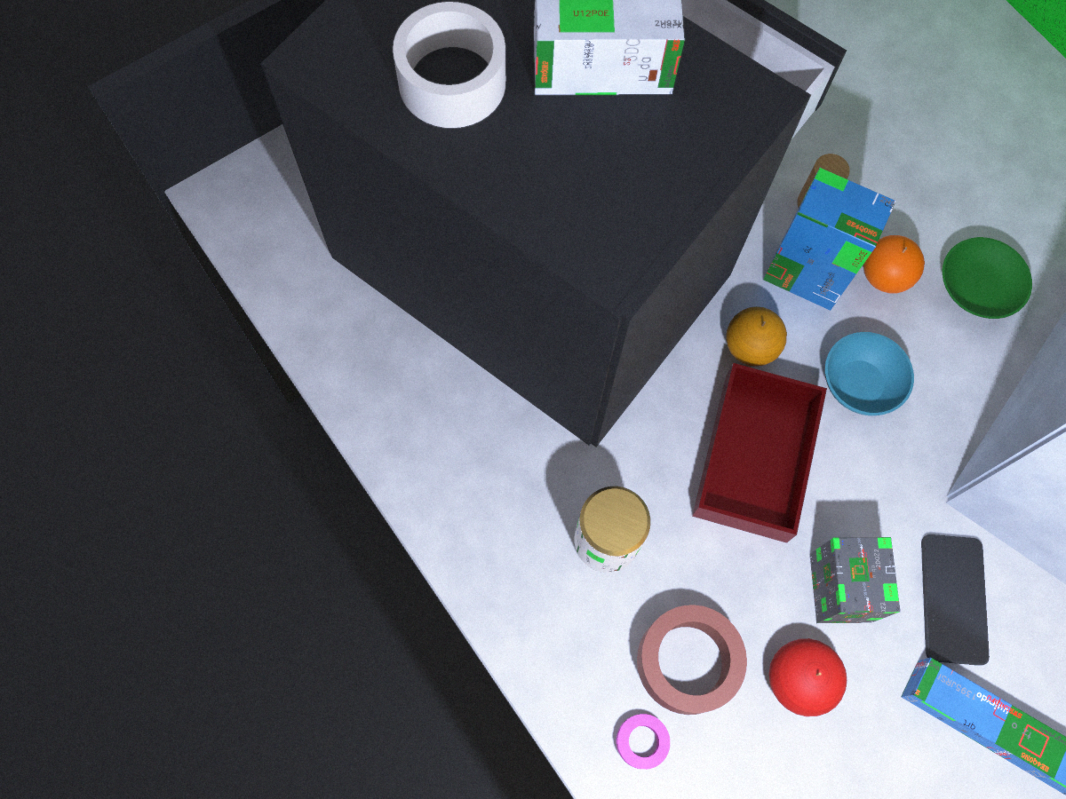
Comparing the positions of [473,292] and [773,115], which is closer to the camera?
[773,115]

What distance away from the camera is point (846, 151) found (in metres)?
1.357

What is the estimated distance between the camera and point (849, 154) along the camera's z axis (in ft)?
4.448

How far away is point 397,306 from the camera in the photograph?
1274mm

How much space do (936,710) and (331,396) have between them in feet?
2.475

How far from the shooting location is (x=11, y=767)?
186.0 cm

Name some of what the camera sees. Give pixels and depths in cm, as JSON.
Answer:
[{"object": "tray", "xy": [760, 453], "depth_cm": 121.8}]

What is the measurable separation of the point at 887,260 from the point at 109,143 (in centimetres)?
174.7

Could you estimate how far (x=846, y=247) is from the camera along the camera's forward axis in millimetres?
1149

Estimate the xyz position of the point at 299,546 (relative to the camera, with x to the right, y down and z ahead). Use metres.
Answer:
(-0.447, 0.282, 1.998)

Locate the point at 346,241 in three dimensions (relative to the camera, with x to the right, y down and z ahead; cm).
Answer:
(-21.4, -18.2, 119.6)

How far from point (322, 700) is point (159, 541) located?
0.441 metres

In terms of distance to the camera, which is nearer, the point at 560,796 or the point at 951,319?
the point at 951,319

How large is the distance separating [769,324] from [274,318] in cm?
59.0

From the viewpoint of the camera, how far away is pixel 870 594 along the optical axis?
3.531ft

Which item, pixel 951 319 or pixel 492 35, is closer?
pixel 492 35

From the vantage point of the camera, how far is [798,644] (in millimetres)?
1093

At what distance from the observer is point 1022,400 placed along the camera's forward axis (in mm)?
1171
